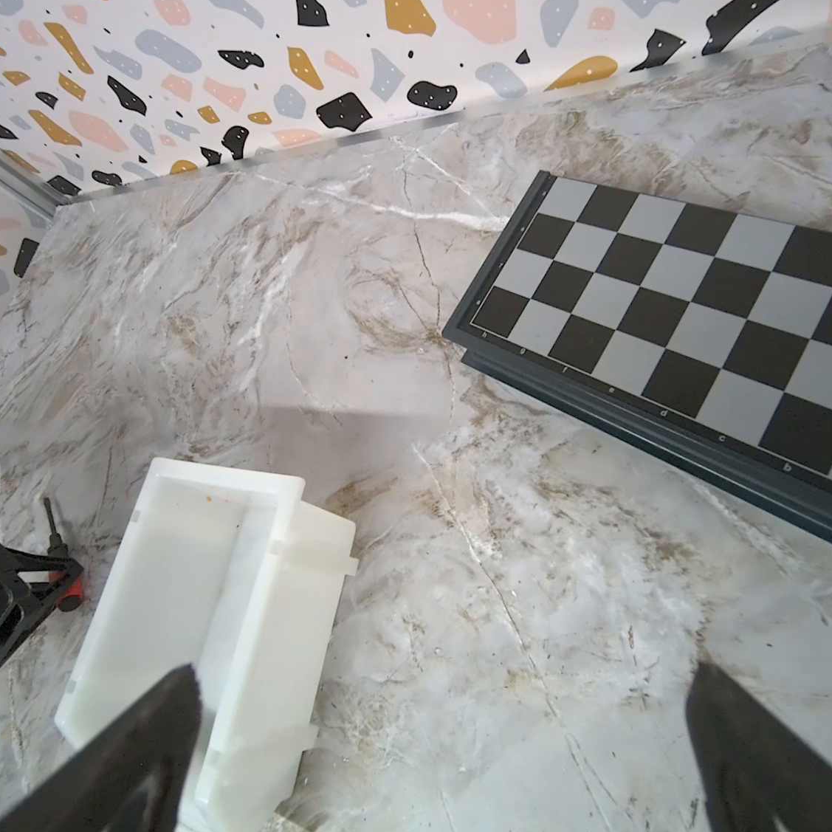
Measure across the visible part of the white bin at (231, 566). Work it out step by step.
Physical span ≈ 13.3 cm
Opposite edges: (97, 606), (316, 689)
Span in the image = √((316 - 97)² + (689 - 606)²) = 234 px
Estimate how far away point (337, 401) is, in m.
0.374
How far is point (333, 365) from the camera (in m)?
0.390
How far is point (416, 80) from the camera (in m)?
0.455
